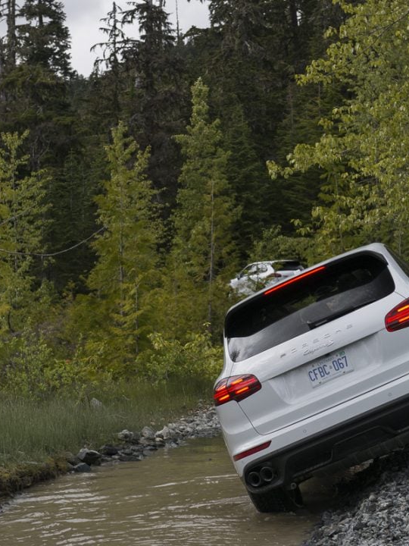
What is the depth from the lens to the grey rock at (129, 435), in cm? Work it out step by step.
Opposite edges: (117, 433), (139, 439)
Real size across the view ≈ 34.9 cm
Size in the image = √((139 − 117)² + (439 − 433)²) = 23 px
Focal length ≈ 840 px
Distance = focal length × real size ÷ size in the image = 840 × 34.9 ÷ 23 = 1274.6 cm
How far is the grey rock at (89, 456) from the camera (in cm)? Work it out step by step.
Opposite edges: (78, 452), (100, 460)
Real size across the view ≈ 32.8 cm
Size in the image = √((100 − 78)² + (460 − 452)²) = 23 px
Distance = focal length × real size ÷ size in the image = 840 × 32.8 ÷ 23 = 1197.9 cm
